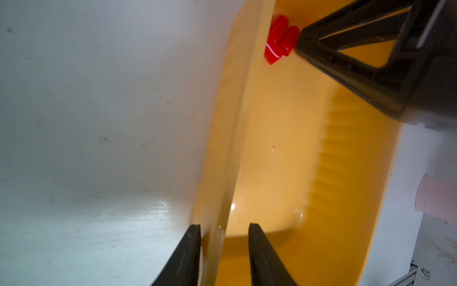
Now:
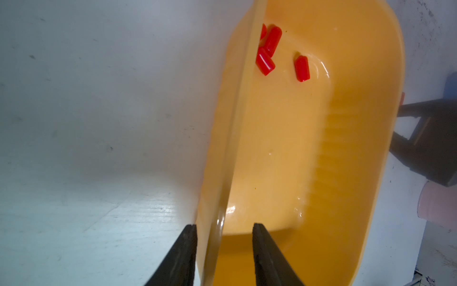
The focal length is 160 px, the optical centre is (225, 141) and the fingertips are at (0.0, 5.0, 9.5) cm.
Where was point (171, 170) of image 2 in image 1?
[171, 163]
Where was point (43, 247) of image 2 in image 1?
[29, 250]
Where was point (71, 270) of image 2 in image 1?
[62, 274]
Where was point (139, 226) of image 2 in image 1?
[138, 225]
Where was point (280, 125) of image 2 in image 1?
[285, 118]
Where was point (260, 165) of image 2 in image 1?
[263, 161]
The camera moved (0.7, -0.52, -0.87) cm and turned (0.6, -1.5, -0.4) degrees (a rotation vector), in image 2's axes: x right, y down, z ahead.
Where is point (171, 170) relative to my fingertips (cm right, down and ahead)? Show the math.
Match in image 1: (171, 163)
Lens distortion: small
Corrected for the turn = (171, 163) rotated by (-0.6, 1.5, 0.4) degrees = (175, 164)
Shift in y = 164 − 170 = -6 px, too small to triangulate
Depth by eye ≈ 13.2 cm
Right of the camera ≈ -4.5 cm
Down from the camera ≈ 2.2 cm
Offset = (right, down, depth) − fingertips = (-4.5, 2.2, 13.2) − (0.0, 5.0, 9.5) = (-4.5, -2.8, 3.7) cm
If I closed now, would that point be between the fingertips? no
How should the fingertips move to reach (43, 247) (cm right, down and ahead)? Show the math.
Match in image 1: (29, 250)
Lens distortion: small
Corrected for the turn = (29, 250) rotated by (-0.6, 1.5, 0.4) degrees = (37, 248)
Shift in x = 37 − 43 = -6 px, too small to triangulate
Depth by eye ≈ 10.4 cm
Right of the camera ≈ -11.9 cm
Down from the camera ≈ 6.5 cm
Offset = (right, down, depth) − fingertips = (-11.9, 6.5, 10.4) − (0.0, 5.0, 9.5) = (-11.9, 1.5, 0.9) cm
If I closed now, would that point be between the fingertips? no
